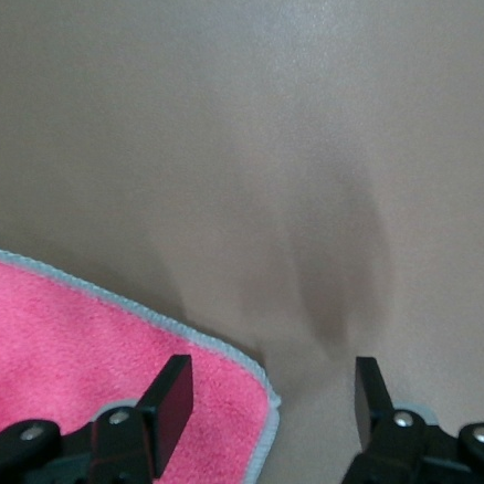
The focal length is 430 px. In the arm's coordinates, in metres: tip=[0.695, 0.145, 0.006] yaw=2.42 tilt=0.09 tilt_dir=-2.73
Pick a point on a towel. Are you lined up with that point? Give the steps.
Towel: at (48, 346)
Where the gripper would land: (276, 370)
Offset right in the image ≈ -0.087 m
Offset up in the image ≈ 0.014 m
Image right, in the arm's axes = (cos(yaw), sin(yaw)) = (cos(2.42), sin(2.42)) = (-0.751, 0.661)
Image up, in the arm's axes = (-sin(yaw), cos(yaw)) = (-0.661, -0.751)
Move = offset right × image right + offset up × image up = -0.087 × (-0.751, 0.661) + 0.014 × (-0.661, -0.751) = (0.056, -0.068) m
Target = tip + move = (0.695, 0.145) + (0.056, -0.068) = (0.751, 0.077) m
Length of the move = √(0.056² + (-0.068)²) = 0.088 m
Lined up (within 0.02 m)? 0.088 ≥ 0.02, so no
